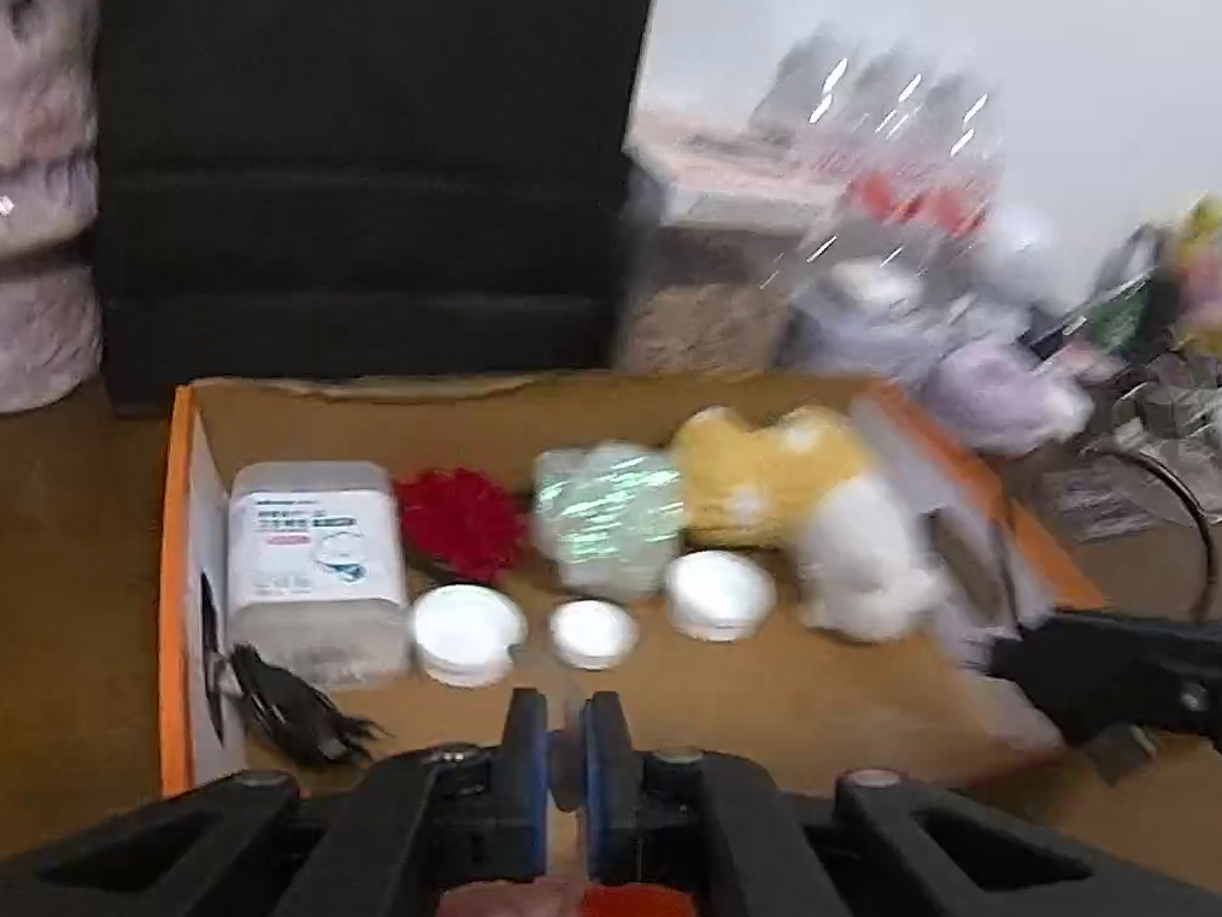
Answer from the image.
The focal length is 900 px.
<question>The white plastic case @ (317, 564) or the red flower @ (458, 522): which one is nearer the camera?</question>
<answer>the white plastic case</answer>
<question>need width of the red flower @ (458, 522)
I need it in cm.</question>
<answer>around 5.6 cm</answer>
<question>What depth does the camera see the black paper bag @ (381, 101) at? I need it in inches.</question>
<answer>around 14.7 in</answer>
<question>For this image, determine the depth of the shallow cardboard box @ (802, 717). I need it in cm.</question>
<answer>around 33.9 cm</answer>
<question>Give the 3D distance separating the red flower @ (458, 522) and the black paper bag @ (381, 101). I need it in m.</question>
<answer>around 0.196 m</answer>
